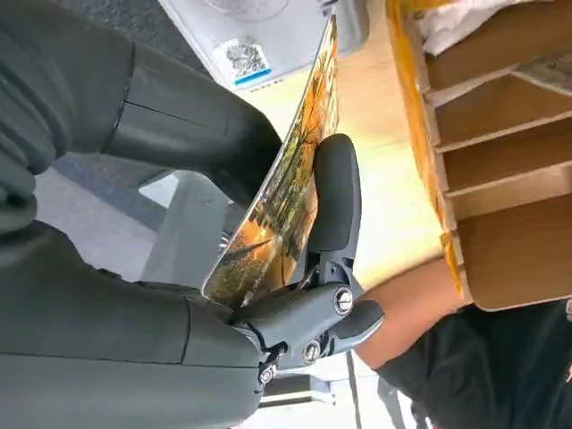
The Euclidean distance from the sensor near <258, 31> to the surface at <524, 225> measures 210 millimetres.
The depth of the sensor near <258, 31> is 212 millimetres.
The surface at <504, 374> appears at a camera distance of 609 millimetres.
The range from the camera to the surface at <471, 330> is 634 millimetres.
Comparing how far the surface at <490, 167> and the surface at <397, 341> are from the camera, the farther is the surface at <397, 341>.
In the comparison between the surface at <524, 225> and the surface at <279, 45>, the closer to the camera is the surface at <279, 45>.
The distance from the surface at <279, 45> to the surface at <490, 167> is 132 millimetres.
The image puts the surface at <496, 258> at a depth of 248 millimetres.
